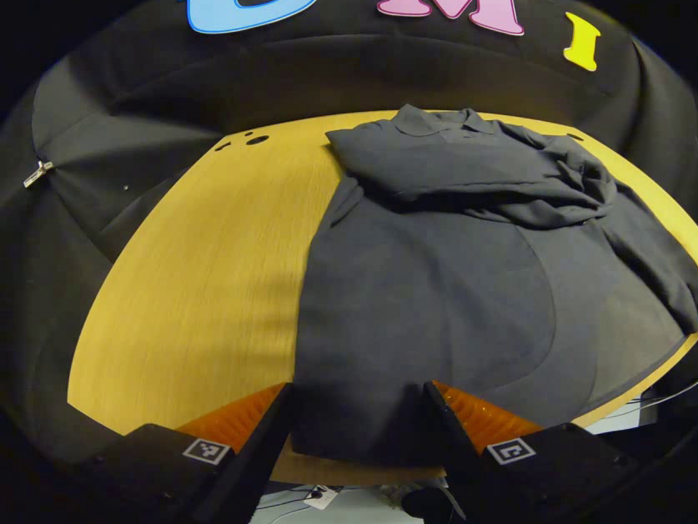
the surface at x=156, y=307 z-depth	22.0 cm
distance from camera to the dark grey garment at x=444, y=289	19.7 cm
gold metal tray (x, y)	No gold metal tray visible
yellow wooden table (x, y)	x=193, y=281
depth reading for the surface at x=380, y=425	13.2 cm
